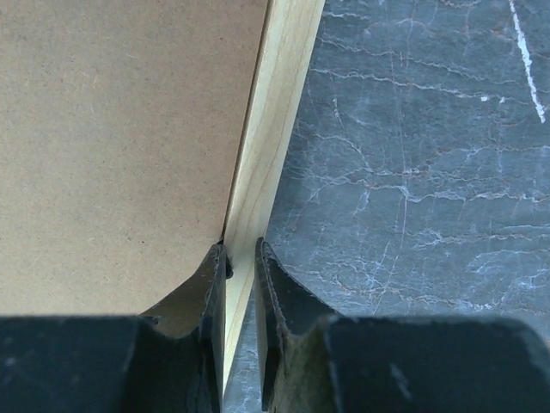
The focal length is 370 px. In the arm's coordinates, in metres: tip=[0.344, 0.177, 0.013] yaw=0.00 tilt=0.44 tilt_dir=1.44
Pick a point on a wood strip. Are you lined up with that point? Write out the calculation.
Wood strip: pixel (294, 16)
Where the gripper would land: (241, 243)
Error right in the image: about 0.017 m
Error up in the image: about 0.083 m
Image right, in the arm's axes = (cos(yaw), sin(yaw)) = (cos(0.00), sin(0.00)) = (1.000, 0.000)
Image up, in the arm's axes = (-sin(yaw), cos(yaw)) = (0.000, 1.000)
Move = error right * image right + error up * image up = 0.017 * (1.000, 0.000) + 0.083 * (0.000, 1.000) = (0.017, 0.083) m
Target = tip + move = (0.344, 0.177) + (0.017, 0.083) = (0.361, 0.260) m
Distance to move = sqrt(0.017^2 + 0.083^2) = 0.085 m
Lined up (within 0.02 m)? 0.085 >= 0.02, so no
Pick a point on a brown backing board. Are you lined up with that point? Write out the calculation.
Brown backing board: pixel (66, 103)
Where the gripper would land: (241, 243)
Error right in the image: about -0.060 m
Error up in the image: about 0.057 m
Image right, in the arm's axes = (cos(yaw), sin(yaw)) = (cos(0.00), sin(0.00)) = (1.000, 0.000)
Image up, in the arm's axes = (-sin(yaw), cos(yaw)) = (0.000, 1.000)
Move = error right * image right + error up * image up = -0.060 * (1.000, 0.000) + 0.057 * (0.000, 1.000) = (-0.060, 0.057) m
Target = tip + move = (0.344, 0.177) + (-0.060, 0.057) = (0.284, 0.234) m
Distance to move = sqrt((-0.060)^2 + 0.057^2) = 0.083 m
Lined up (within 0.02 m)? 0.083 >= 0.02, so no
